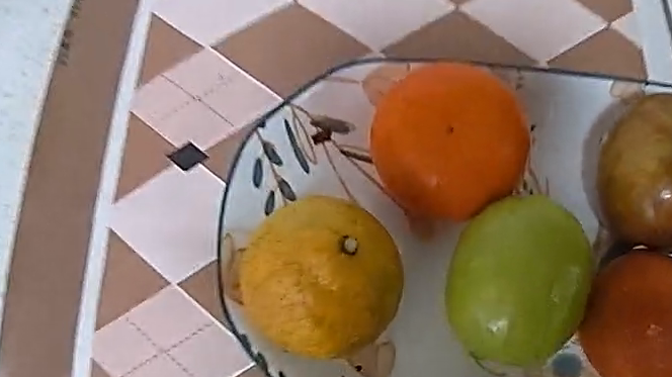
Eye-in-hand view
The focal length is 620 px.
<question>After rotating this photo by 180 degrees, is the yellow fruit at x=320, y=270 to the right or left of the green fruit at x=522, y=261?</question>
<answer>right</answer>
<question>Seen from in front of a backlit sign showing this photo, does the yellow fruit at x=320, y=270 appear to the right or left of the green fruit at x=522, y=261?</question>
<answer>left</answer>
